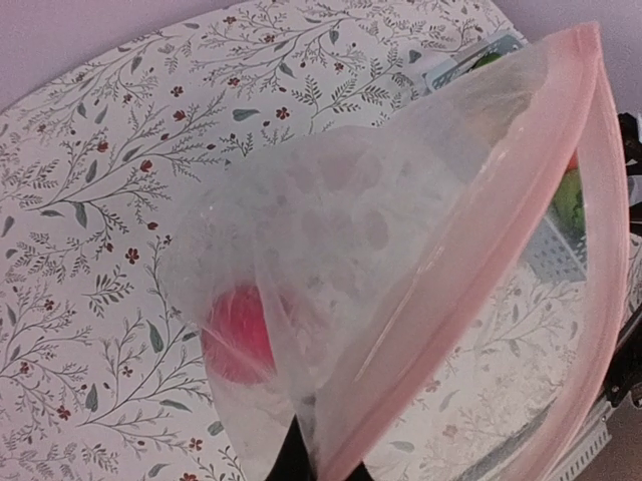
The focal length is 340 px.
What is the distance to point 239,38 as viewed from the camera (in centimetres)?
41.3

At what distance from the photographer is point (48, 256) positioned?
32.0cm

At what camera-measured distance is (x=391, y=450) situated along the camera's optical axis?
307 mm

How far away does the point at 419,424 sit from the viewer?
0.316m

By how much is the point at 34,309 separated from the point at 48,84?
0.334 m

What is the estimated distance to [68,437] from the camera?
0.272 m

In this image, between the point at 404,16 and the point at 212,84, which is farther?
the point at 404,16

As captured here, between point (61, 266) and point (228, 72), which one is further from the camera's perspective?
point (228, 72)

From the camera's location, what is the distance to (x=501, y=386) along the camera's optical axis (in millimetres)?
332

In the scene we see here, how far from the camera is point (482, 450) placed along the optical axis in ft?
1.023

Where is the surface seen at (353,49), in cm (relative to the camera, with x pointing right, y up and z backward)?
(4.9, 25.8, -42.4)

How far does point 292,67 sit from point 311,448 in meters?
0.432

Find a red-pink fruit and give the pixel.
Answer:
[239, 334]

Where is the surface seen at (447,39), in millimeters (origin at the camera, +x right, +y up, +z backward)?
(205, 310, -452)

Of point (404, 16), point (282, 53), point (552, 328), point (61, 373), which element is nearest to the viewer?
point (61, 373)

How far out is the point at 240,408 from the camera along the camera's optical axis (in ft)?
0.979

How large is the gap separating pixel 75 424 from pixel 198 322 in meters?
0.202

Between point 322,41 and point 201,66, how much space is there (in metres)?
0.169
